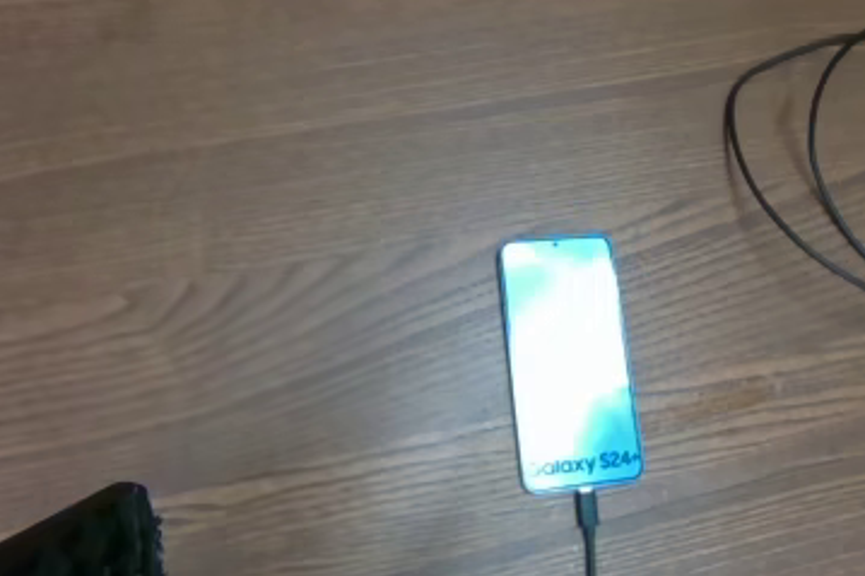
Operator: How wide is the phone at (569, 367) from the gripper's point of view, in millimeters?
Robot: 76mm
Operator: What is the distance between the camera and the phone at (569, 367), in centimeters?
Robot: 49.3cm
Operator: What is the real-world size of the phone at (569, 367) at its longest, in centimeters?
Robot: 15.6cm
